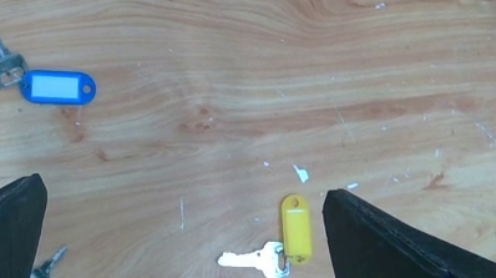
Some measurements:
Taking error as where the robot ended minus where it should be, in image x increasing rightward: if it should be at the silver key located at (8, 69) but ended at the yellow-headed key located at (295, 221), is the error positive or negative?
(A) positive (B) negative
Answer: A
If the silver key located at (8, 69) and the yellow-headed key located at (295, 221) were packed in a box in reverse order from how the photo shows them, which side would the yellow-headed key located at (295, 221) be on, left or right?
(A) right (B) left
Answer: B
If rows were numbered upward starting from the bottom edge, which of the silver key located at (8, 69) or the yellow-headed key located at (295, 221) would be in a higher-numbered row?
(A) the silver key (B) the yellow-headed key
Answer: A
